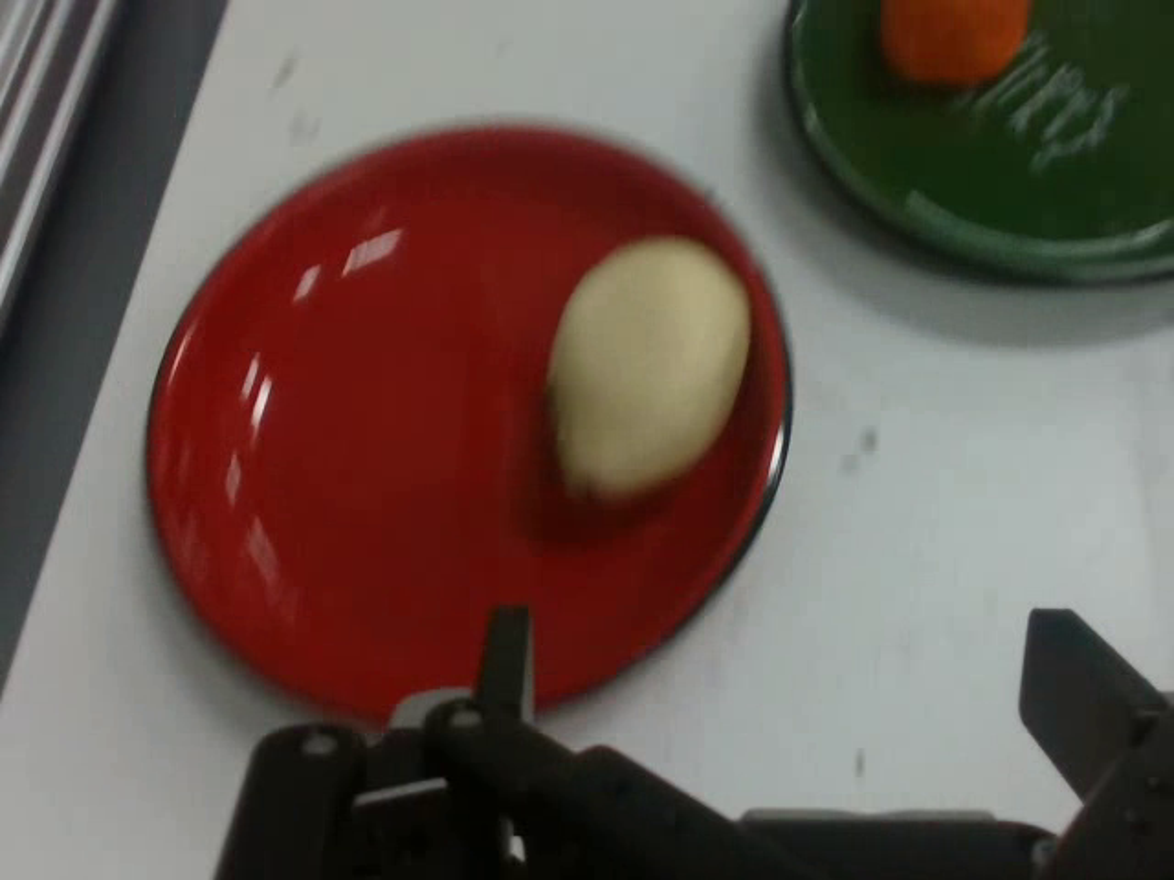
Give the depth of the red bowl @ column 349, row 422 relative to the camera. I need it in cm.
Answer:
45.0 cm.
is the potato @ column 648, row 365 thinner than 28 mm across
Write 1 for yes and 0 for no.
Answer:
0
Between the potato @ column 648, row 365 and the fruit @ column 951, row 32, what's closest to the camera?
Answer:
The potato.
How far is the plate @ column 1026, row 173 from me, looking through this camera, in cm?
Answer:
45.7 cm.
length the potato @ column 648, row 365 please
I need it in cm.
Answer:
10.0 cm.
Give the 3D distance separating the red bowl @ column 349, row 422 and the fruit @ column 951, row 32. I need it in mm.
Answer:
295 mm.
